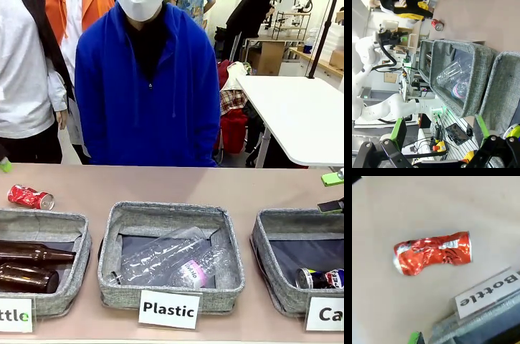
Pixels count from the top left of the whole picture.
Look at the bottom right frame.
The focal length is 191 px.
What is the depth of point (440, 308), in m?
0.331
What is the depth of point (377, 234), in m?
0.337
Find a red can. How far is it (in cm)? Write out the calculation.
Position in the image: (433, 251)
Edge pixels: (393, 261), (471, 247)
Apparent size = √((471 − 393)² + (261 − 247)²) = 79 px
Physical size ≈ 11.9 cm
Depth = focal length × physical size / apparent size = 191 × 11.9 / 79 = 28.8 cm
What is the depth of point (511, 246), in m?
0.317
